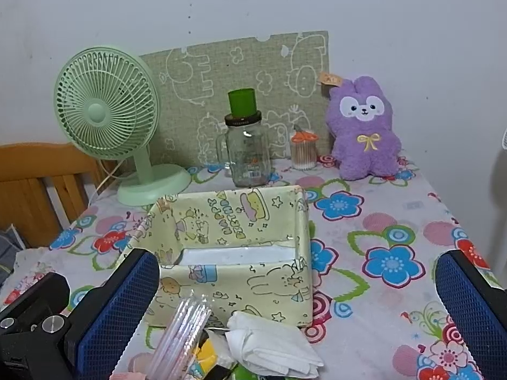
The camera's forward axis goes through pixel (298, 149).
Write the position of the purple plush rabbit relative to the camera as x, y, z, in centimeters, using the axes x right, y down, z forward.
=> 13.1, -2.1, 61.2
